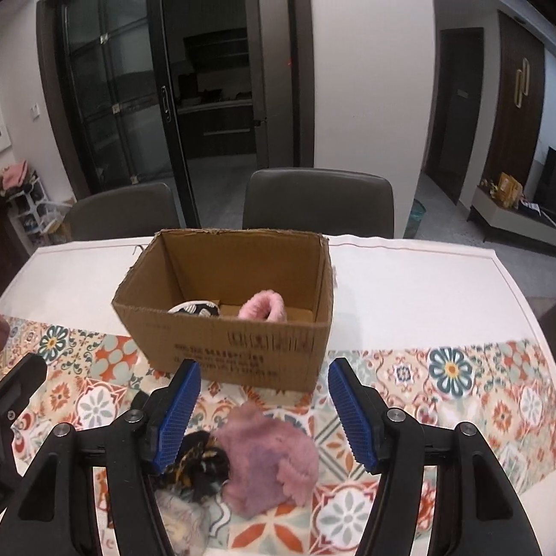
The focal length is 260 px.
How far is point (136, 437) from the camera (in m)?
0.066
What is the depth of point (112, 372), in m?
0.362
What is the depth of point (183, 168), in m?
1.373
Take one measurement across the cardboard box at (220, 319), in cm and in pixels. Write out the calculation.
Physical size: about 19.8 cm
Edges: (215, 380), (229, 230)
Size in pixels = sqrt((229 - 215)^2 + (380 - 230)^2) = 151 px
